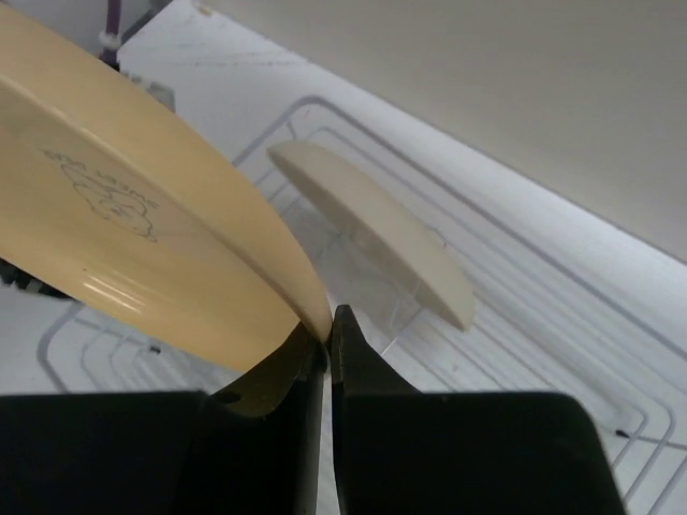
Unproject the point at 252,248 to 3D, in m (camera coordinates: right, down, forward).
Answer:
(-0.019, -0.002, 0.086)

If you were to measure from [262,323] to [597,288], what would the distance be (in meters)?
0.344

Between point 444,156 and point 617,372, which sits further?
point 444,156

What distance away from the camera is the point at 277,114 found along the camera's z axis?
1.664 ft

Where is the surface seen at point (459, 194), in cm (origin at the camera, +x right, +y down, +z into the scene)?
(11.9, -6.8, 44.0)

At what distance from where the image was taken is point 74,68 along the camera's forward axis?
0.075 meters

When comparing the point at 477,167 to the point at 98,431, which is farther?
the point at 477,167

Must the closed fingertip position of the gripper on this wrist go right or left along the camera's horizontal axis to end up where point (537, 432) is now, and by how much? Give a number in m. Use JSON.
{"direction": "right", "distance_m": 0.019}

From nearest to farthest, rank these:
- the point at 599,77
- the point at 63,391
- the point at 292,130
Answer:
the point at 599,77 < the point at 63,391 < the point at 292,130

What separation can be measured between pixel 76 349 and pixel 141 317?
0.934 feet

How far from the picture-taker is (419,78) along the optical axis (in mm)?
435

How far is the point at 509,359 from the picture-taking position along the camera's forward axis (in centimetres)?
38.2

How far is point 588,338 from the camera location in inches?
15.03

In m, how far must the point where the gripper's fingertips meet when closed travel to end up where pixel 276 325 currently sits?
0.046

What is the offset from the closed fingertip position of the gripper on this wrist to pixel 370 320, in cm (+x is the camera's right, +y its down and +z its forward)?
(2.9, 3.8, 25.9)

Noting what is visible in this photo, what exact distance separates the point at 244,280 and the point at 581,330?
33.9 cm

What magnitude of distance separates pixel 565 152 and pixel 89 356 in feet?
1.645

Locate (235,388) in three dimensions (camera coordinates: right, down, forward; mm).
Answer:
(-20, 24, 78)

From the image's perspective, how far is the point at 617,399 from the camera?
0.362 metres

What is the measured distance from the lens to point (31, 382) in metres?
0.421

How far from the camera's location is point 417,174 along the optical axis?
461mm

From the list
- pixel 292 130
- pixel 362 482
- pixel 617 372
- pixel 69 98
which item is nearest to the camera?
pixel 362 482

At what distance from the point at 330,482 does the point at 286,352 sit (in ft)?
0.138

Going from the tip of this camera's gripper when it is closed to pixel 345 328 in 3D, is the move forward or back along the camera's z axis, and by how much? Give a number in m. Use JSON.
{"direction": "back", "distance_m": 0.032}

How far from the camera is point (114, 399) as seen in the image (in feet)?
0.111

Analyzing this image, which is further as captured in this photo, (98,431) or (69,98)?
(69,98)

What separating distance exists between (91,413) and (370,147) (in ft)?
1.543
